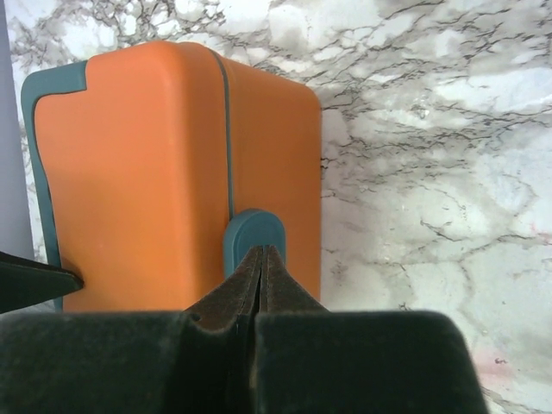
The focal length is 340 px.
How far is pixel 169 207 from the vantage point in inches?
6.23

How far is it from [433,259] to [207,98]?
196 mm

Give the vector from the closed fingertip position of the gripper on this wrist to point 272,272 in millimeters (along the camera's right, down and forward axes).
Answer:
(4, 1, -41)

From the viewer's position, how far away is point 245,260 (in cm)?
12.2

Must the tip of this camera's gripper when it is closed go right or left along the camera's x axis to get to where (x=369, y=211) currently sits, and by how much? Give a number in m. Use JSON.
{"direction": "right", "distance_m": 0.078}

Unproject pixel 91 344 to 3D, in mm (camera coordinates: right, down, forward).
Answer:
(-18, 13, 32)

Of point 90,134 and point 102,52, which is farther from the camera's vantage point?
point 102,52

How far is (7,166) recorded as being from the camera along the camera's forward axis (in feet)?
1.911

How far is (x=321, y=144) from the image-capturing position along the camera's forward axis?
0.271m

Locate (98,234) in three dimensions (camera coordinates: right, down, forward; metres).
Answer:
(-0.103, 0.015, 0.194)

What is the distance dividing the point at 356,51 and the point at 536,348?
0.797 feet

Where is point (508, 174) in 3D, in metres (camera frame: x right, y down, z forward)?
(0.149, -0.022, 0.216)

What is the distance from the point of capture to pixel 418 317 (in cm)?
3.4

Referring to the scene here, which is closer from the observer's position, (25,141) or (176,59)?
(176,59)

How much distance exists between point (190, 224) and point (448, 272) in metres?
0.191

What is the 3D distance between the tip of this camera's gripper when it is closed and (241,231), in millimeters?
23

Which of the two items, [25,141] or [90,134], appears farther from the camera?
[25,141]

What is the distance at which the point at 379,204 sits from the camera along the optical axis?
263mm

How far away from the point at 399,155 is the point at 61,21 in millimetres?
466

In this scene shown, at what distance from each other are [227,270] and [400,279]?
0.155 meters

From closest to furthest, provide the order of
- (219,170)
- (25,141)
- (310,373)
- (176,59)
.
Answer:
(310,373), (176,59), (219,170), (25,141)

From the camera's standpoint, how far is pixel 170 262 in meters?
0.165

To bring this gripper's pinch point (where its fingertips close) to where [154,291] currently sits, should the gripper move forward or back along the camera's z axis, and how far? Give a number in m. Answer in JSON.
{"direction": "forward", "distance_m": 0.026}

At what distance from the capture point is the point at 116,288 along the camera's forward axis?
194 mm

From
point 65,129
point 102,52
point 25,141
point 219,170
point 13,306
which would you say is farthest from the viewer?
point 25,141

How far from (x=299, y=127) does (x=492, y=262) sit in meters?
0.162

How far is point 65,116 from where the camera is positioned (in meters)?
0.189
